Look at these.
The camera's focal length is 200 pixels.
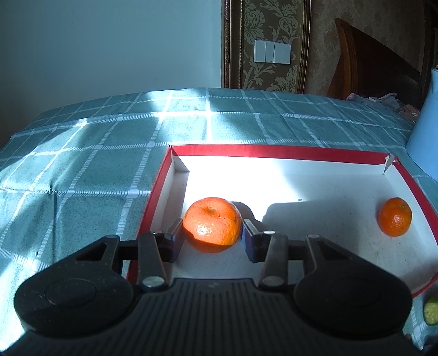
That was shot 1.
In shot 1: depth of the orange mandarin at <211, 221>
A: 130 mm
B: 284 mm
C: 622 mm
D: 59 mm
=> A
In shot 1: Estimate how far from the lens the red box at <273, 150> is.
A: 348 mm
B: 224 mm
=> B
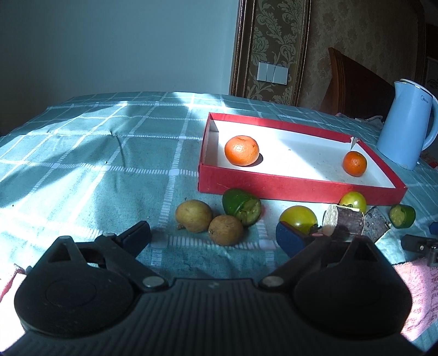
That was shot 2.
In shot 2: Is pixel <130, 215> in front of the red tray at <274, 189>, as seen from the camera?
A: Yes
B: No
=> A
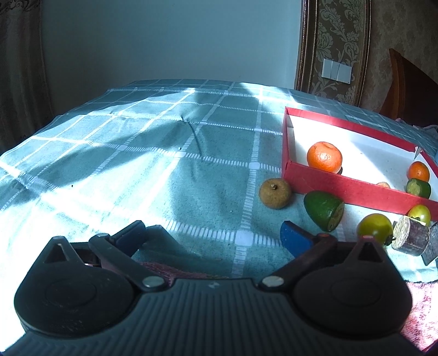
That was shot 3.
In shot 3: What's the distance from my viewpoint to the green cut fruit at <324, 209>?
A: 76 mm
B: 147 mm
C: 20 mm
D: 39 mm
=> B
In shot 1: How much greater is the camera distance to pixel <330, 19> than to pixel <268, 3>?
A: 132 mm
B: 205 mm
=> A
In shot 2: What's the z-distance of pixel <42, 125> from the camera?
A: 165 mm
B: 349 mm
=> B
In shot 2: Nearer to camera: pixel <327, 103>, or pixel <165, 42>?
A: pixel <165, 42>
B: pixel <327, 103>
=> A
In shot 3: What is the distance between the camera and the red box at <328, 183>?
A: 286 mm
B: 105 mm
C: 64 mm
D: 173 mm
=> D
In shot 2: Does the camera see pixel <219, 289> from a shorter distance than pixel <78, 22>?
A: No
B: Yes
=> B
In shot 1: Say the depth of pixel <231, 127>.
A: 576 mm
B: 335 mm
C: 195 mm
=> B
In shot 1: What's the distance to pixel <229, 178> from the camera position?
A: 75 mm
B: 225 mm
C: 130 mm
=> B
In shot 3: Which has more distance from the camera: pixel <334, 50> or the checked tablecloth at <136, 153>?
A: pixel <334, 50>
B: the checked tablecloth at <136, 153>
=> A
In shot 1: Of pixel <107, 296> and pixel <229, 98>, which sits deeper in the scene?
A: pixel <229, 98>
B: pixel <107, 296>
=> A
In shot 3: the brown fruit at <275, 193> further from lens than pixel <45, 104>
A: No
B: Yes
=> A
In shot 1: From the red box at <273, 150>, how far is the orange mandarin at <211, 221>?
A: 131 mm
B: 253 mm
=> A
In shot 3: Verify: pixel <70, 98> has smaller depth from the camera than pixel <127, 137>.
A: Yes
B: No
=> B
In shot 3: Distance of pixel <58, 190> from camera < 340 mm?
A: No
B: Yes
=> B
